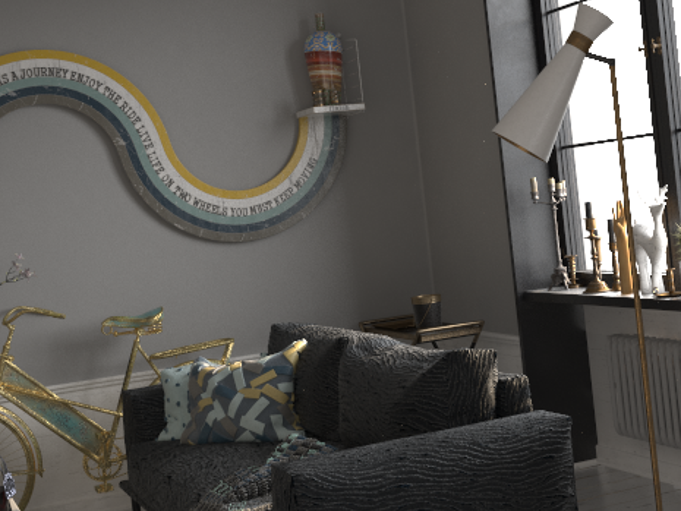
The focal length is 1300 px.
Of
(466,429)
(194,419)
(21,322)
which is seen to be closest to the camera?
(466,429)

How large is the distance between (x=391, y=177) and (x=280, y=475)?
313 centimetres

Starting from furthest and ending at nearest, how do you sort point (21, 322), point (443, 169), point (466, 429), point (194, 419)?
1. point (443, 169)
2. point (21, 322)
3. point (194, 419)
4. point (466, 429)

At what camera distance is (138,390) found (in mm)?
5477

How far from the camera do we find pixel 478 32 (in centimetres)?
568

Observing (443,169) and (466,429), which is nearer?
(466,429)

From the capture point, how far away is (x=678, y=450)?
16.7 feet

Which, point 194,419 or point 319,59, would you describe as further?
point 319,59

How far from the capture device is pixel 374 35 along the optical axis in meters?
6.38

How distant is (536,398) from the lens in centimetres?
558

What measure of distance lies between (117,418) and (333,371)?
4.70 ft

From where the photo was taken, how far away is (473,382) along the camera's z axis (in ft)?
12.6

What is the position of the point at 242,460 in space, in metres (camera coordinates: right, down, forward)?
(-0.33, 0.71, 4.56)

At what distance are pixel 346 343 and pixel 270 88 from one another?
1.97 metres

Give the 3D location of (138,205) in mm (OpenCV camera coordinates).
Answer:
(-911, -229, 5989)

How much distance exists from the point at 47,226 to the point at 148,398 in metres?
1.01

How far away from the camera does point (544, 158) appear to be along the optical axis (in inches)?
127

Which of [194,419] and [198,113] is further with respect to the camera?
[198,113]

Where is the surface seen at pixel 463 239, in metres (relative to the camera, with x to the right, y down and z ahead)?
(0.58, -0.08, 6.08)

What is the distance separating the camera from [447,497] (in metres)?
3.51

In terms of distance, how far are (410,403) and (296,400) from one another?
1.06 meters

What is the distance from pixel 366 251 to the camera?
6.36 meters

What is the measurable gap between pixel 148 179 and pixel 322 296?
1.01 metres
